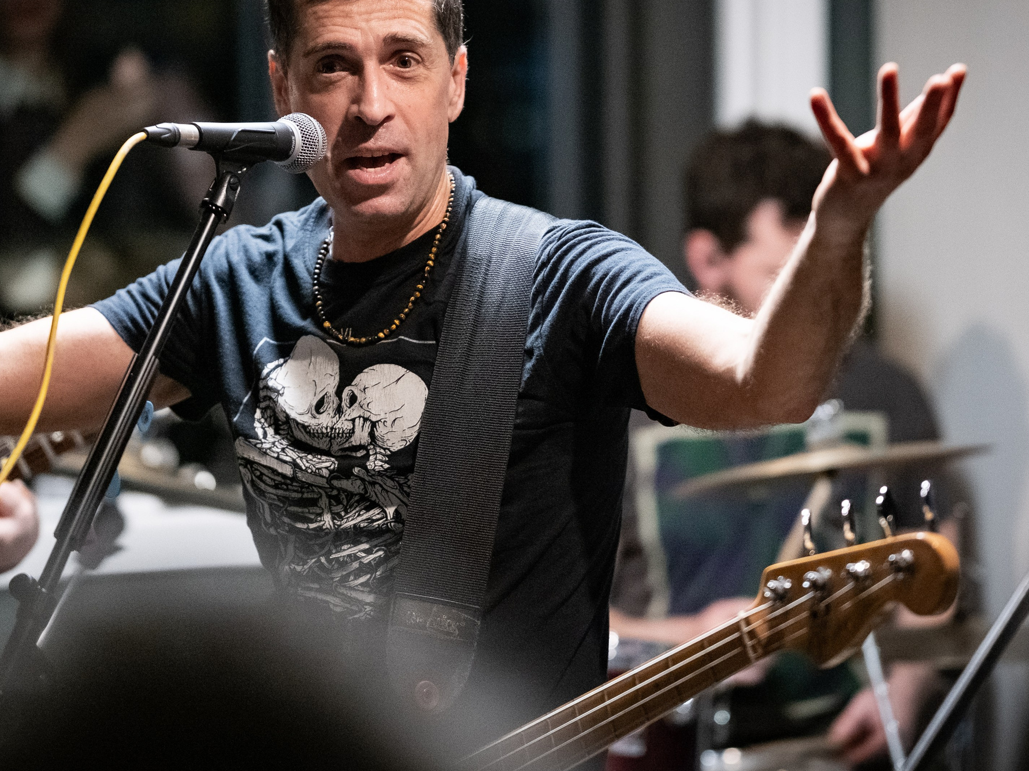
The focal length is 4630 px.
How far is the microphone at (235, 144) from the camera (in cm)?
381.5
